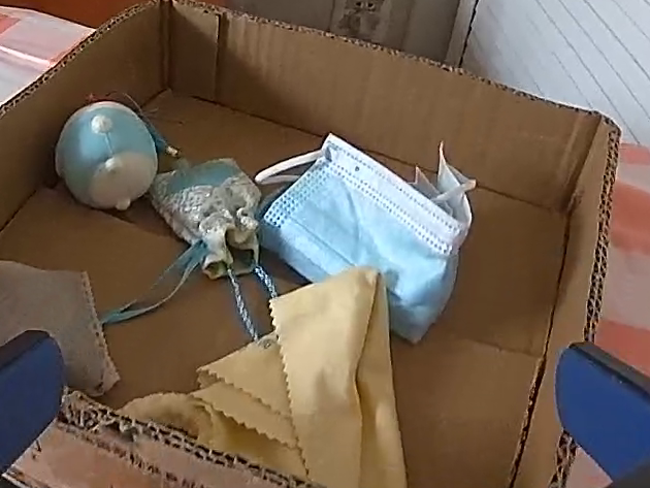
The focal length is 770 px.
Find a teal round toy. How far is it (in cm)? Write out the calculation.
Location: (106, 158)
Edges: (73, 113), (138, 197)
Apparent size = √((138 − 73)² + (197 − 113)²) = 106 px
Actual size ≈ 4.8 cm
Distance = focal length × actual size / apparent size = 770 × 4.8 / 106 = 34.9 cm
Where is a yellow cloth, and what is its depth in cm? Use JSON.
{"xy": [306, 400], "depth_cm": 26.4}
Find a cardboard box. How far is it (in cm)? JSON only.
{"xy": [232, 84], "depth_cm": 43.0}
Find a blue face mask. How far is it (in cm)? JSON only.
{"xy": [347, 214], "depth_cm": 32.6}
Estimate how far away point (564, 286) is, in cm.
32.9
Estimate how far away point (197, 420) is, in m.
0.258
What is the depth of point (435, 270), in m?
0.292
